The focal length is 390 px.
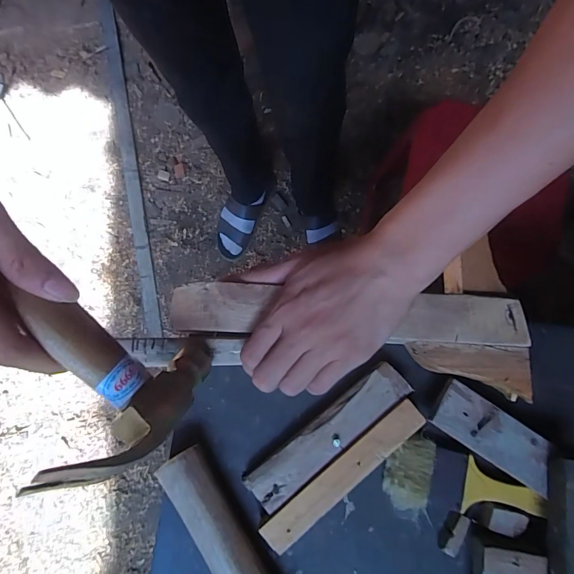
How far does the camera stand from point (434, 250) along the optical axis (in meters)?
0.253

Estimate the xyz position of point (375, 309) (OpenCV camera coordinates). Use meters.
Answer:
(0.062, 0.015, 0.273)

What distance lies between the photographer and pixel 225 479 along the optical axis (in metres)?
0.311

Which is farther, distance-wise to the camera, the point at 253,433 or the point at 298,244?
the point at 298,244

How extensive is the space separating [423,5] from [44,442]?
5.873 ft

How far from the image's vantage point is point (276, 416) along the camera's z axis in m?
0.323

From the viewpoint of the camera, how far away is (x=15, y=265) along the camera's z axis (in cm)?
20.4

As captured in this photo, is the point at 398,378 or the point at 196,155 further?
the point at 196,155

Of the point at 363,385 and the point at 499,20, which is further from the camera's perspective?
the point at 499,20

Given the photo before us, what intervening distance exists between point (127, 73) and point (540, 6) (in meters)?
1.344

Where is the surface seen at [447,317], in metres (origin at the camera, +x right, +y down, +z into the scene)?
(0.125, 0.024, 0.303)

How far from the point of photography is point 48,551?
3.509 ft

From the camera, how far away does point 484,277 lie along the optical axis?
318 millimetres

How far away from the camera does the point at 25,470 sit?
1095mm

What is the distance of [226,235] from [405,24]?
0.915 m

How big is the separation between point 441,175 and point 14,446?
1.322 metres

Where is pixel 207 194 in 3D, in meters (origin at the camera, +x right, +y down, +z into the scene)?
(-0.240, -0.278, 1.174)

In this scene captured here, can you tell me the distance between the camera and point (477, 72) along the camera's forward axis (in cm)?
119.4

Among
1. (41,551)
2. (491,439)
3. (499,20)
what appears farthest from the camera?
(499,20)

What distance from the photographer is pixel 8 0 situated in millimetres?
1361

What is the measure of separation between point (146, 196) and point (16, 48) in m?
0.774

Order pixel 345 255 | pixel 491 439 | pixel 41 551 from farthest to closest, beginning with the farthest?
pixel 41 551, pixel 491 439, pixel 345 255

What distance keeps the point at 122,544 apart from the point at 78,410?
0.384 m
